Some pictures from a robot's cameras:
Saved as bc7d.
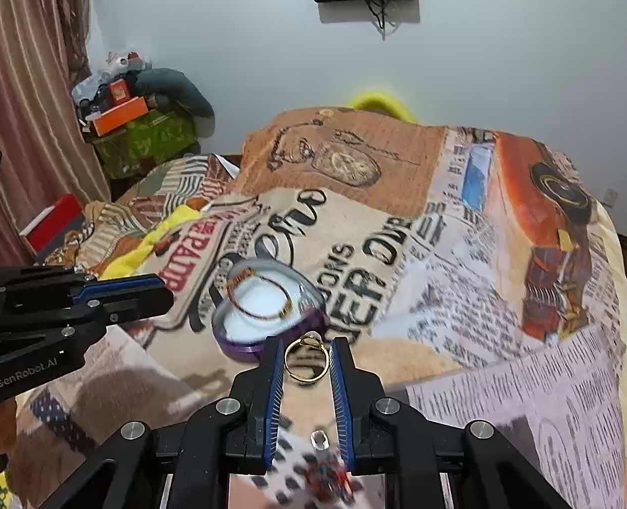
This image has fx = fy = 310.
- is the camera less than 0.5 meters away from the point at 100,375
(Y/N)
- Y
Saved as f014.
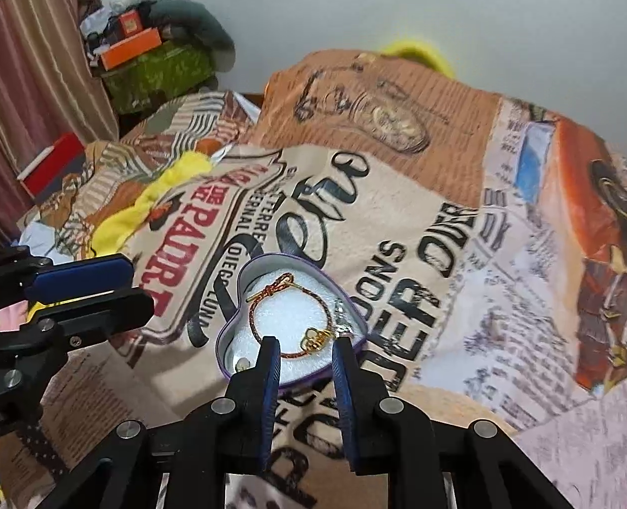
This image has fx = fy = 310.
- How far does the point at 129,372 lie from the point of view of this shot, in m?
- around 0.190 meters
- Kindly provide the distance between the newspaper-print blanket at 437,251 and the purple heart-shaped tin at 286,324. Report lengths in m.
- around 0.139 meters
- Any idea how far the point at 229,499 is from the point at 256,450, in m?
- around 0.108 meters
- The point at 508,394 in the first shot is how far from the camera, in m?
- around 0.207 meters
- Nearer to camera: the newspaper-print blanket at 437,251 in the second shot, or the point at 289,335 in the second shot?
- the point at 289,335 in the second shot
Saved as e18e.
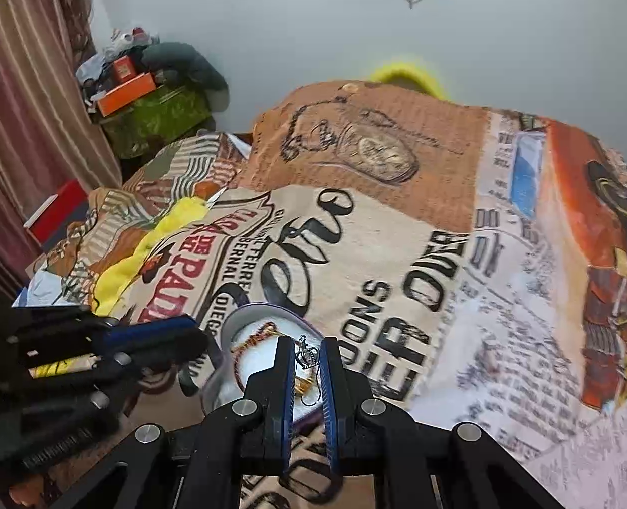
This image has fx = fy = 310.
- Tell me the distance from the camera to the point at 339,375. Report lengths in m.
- around 0.091 meters
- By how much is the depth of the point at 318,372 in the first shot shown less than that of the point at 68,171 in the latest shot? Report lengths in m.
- 1.047 meters
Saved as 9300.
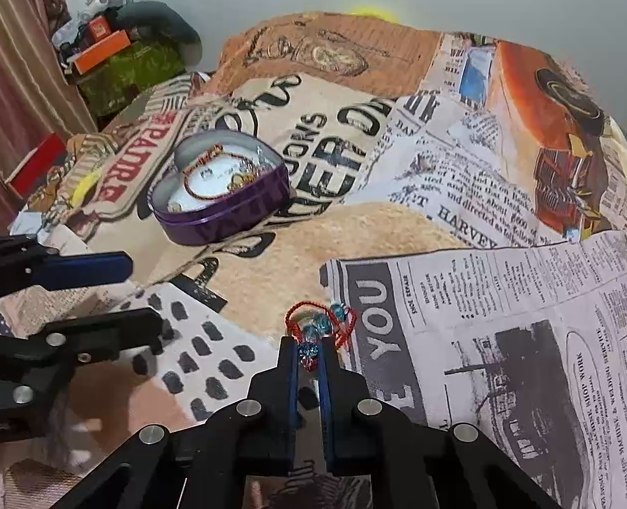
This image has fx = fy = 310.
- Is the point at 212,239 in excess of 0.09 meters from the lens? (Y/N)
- Y
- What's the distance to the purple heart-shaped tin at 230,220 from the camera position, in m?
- around 0.210 meters
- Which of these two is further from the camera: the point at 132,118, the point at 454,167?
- the point at 132,118
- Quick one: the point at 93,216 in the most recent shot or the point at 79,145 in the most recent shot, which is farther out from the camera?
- the point at 79,145 in the most recent shot
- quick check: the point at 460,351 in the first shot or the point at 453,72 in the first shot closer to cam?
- the point at 460,351 in the first shot
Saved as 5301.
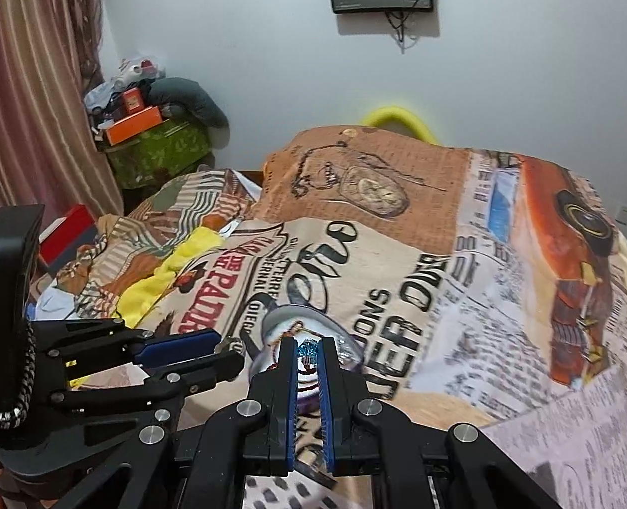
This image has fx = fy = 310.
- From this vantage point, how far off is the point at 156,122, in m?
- around 1.258 meters
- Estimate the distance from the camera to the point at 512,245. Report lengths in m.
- around 0.460 meters
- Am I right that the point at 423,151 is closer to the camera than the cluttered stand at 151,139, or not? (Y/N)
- Y
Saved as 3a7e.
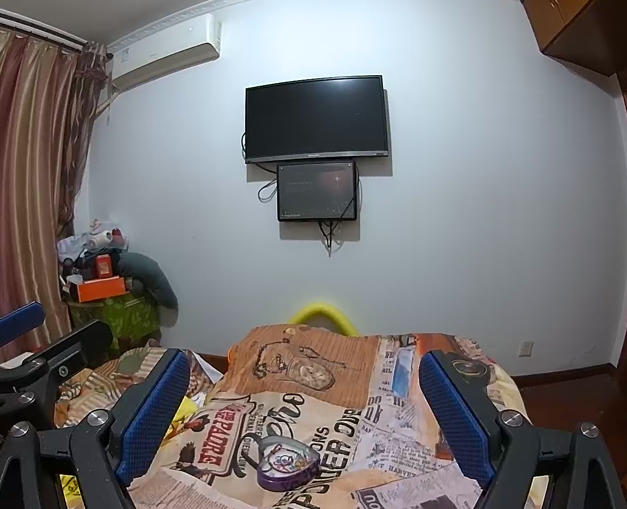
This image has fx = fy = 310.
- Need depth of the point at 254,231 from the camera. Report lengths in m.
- around 1.661 meters
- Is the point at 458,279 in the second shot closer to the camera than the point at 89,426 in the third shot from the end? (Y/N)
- N
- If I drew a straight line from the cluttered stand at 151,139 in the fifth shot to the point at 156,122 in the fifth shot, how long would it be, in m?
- around 0.096 meters
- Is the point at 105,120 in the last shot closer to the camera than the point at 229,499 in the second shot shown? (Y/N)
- N
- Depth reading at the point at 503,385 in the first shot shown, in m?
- around 0.213 meters
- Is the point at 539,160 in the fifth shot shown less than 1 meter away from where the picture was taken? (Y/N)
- Y
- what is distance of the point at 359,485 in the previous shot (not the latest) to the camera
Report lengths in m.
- around 0.166 meters
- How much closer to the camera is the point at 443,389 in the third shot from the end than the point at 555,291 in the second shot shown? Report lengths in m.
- 0.142 meters
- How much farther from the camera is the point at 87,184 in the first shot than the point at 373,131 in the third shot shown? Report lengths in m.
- 0.951 meters
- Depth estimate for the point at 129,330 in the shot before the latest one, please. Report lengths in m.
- around 0.165 meters
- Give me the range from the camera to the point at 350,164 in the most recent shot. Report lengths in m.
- around 1.457 meters
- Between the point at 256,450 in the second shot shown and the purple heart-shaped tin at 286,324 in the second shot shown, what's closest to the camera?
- the point at 256,450 in the second shot shown
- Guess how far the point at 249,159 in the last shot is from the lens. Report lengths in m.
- around 1.545 meters
